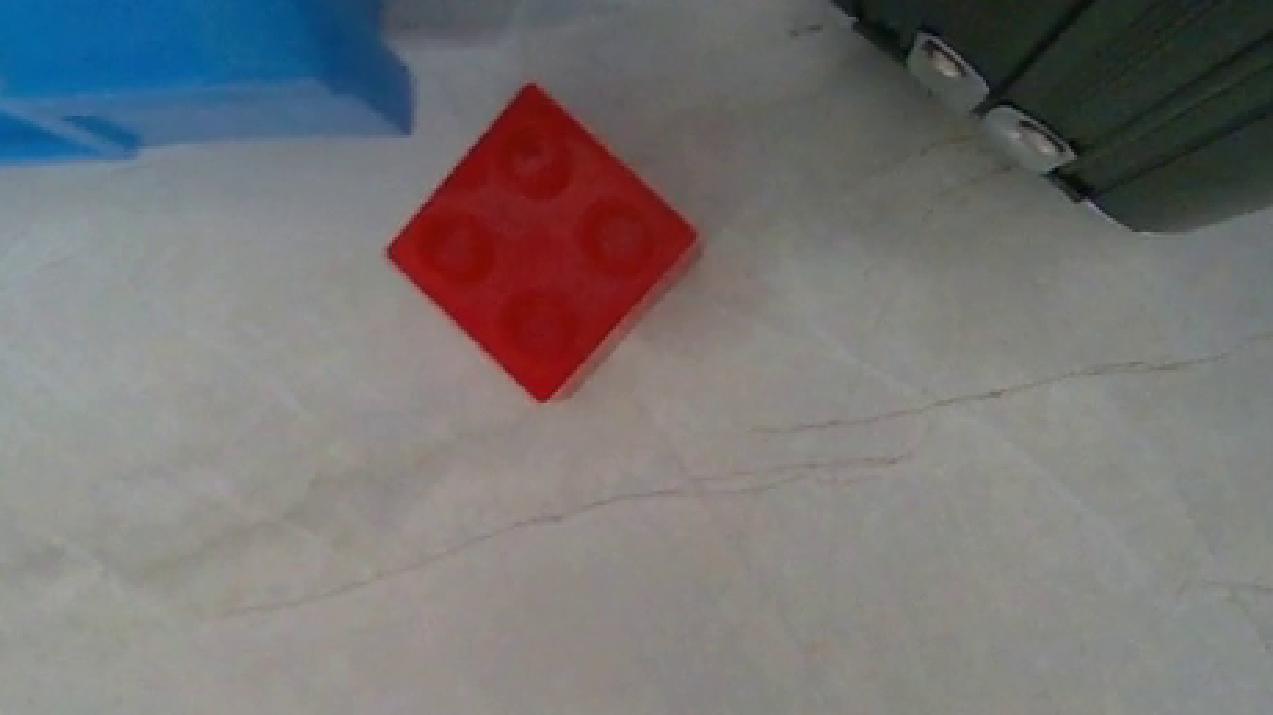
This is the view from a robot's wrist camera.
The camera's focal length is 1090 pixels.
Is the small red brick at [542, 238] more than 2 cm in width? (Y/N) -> Y
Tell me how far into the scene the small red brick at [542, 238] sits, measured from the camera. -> 14.7 cm
